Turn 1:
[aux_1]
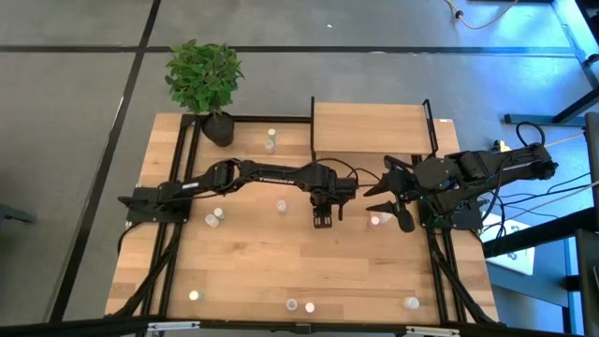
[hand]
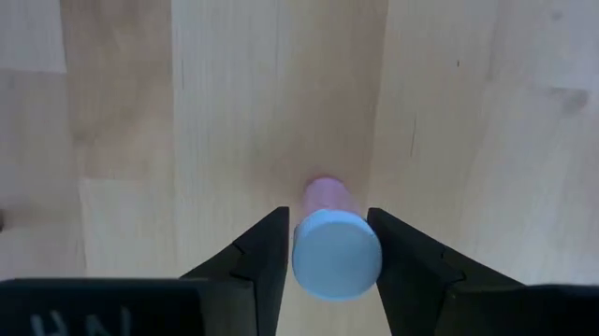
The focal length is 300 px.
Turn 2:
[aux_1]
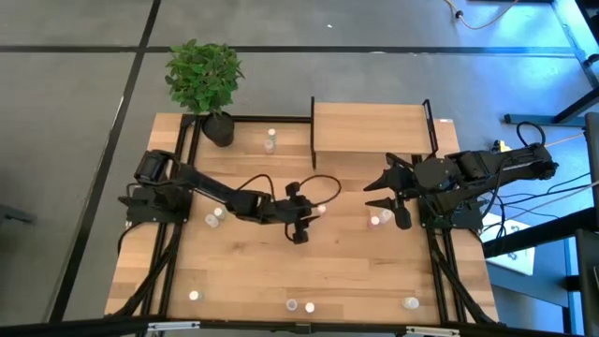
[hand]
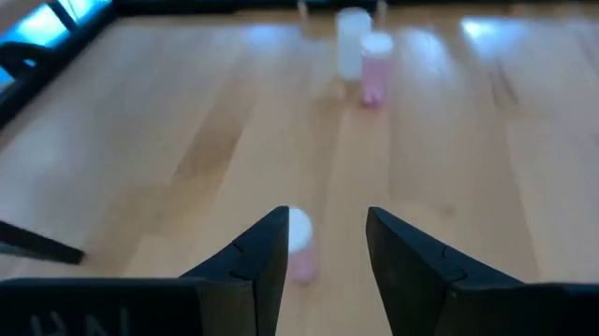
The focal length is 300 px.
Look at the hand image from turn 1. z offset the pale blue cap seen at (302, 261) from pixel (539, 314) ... 5 centimetres
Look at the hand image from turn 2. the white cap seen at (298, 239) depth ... 16 centimetres
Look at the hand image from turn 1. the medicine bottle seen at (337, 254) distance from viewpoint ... 8 centimetres
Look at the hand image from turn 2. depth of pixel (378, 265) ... 9 centimetres
